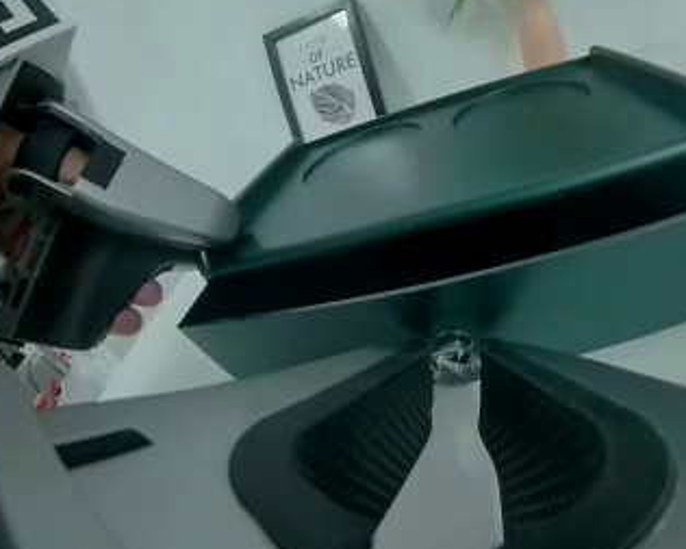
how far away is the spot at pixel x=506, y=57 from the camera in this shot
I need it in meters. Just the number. 0.342
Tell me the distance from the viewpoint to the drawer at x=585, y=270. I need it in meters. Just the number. 0.096
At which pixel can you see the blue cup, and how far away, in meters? Not in the image
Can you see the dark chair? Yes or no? No
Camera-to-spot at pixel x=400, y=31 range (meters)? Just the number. 0.368
